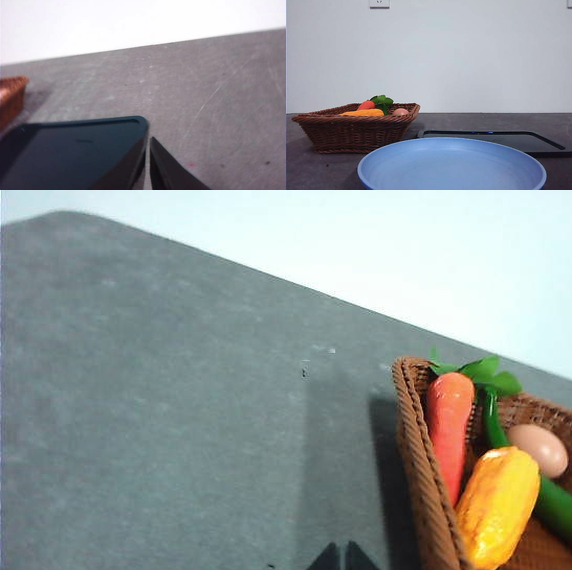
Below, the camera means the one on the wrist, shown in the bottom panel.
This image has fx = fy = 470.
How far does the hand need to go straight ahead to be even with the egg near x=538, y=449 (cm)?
28 centimeters
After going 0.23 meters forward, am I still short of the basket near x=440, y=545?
no
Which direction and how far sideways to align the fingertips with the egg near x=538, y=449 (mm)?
right 169 millimeters
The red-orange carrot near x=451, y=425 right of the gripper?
yes
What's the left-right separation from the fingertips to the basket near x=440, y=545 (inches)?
right 2 inches
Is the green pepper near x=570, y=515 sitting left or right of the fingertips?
right
